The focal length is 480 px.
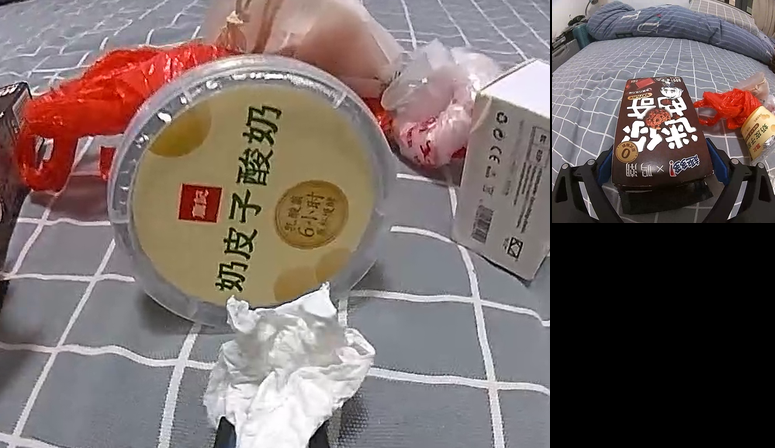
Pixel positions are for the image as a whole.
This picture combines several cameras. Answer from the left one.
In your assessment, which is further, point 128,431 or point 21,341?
point 21,341

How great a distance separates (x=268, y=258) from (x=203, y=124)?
4.7cm

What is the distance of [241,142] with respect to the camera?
0.425 ft

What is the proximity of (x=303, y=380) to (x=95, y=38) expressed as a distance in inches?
18.26

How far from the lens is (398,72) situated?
0.220 meters

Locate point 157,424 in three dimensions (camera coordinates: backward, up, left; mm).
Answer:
(-125, -56, 34)

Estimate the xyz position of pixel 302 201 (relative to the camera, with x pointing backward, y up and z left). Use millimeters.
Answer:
(-141, 7, -8)

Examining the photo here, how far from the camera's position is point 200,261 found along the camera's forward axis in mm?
144

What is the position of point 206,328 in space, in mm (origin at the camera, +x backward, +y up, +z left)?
(-155, -34, 23)

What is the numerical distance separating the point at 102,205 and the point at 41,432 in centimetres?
12.3

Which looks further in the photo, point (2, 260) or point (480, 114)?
point (2, 260)

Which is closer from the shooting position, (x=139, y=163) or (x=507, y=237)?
(x=139, y=163)

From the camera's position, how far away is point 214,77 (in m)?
0.123

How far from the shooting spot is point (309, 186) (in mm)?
139

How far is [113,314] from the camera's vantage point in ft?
0.532

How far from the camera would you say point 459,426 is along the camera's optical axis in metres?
0.122

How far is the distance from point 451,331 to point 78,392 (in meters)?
0.125

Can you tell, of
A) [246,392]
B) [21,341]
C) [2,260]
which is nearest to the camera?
[246,392]

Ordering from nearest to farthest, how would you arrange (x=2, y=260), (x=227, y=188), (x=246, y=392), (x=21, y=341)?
(x=246, y=392)
(x=227, y=188)
(x=21, y=341)
(x=2, y=260)

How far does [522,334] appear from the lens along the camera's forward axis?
0.151 metres

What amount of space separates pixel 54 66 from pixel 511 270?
409 mm

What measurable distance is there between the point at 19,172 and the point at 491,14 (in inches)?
20.60

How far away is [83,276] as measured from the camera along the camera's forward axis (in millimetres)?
183
